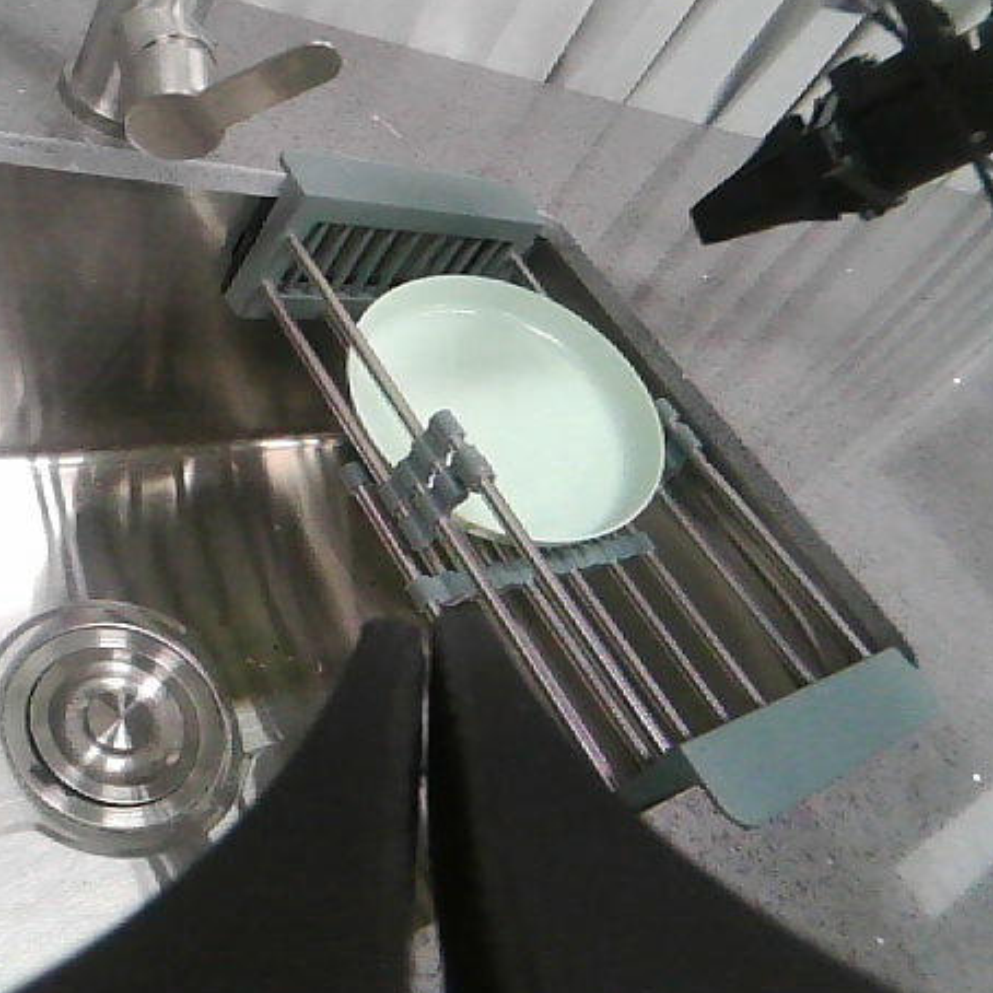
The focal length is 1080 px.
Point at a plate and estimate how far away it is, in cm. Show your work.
Pixel: (536, 386)
Endpoints: (420, 280), (638, 511)
Size in the image = √((638 − 420)² + (511 − 280)²) = 318 px
Real size ≈ 17.6 cm
Distance from the camera = focal length × real size ÷ size in the image = 1080 × 17.6 ÷ 318 = 59.8 cm
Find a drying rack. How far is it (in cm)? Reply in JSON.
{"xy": [609, 687], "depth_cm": 43.1}
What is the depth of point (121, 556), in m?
0.586
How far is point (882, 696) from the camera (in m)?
0.489
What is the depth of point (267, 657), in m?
0.595
